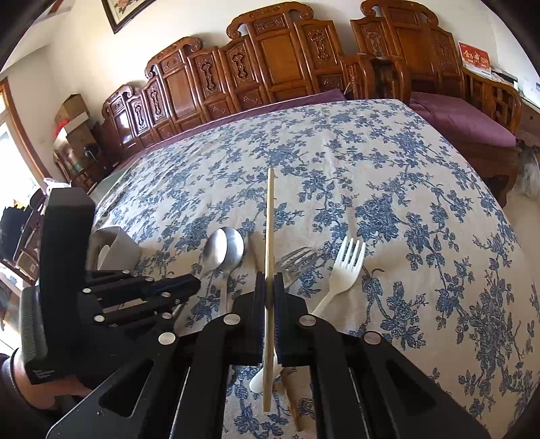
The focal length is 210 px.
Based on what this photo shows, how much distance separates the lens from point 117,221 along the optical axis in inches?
15.67

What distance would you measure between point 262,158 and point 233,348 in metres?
0.336

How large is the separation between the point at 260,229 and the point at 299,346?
0.178 meters

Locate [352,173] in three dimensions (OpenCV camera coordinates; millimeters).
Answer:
(114, -75, 261)

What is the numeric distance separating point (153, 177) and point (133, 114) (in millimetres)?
1371

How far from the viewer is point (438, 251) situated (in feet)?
0.497

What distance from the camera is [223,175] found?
0.356 m

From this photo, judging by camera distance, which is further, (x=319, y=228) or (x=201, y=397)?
(x=319, y=228)

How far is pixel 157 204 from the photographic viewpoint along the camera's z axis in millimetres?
374

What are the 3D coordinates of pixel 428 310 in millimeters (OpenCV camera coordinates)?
(131, 68, 123)

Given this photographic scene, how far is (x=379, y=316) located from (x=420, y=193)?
0.531 ft

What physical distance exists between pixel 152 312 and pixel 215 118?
133.9cm

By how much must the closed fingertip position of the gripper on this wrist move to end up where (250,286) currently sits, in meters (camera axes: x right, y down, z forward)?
(-0.019, 0.020, 0.065)

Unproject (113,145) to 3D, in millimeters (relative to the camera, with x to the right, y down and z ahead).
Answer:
(-1504, -801, 1473)

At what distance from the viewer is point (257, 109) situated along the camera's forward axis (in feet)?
3.364

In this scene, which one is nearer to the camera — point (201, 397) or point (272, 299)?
point (201, 397)

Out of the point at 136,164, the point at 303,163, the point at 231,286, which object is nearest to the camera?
the point at 231,286

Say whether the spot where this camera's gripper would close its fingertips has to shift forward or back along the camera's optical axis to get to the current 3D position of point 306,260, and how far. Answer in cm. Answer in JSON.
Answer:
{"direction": "forward", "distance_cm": 6.6}

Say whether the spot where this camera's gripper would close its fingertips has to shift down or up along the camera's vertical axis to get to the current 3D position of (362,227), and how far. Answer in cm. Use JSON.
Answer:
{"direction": "up", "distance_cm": 3.7}

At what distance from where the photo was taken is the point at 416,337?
0.372 feet

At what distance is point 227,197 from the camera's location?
306 millimetres

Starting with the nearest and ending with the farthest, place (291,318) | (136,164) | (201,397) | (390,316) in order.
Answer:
(201,397)
(291,318)
(390,316)
(136,164)

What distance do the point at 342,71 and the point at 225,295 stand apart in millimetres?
1202

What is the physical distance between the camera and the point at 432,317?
0.386 feet

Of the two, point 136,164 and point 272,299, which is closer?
point 272,299

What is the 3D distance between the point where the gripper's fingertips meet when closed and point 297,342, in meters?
0.060

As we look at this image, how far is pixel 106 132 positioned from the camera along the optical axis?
55.04 inches
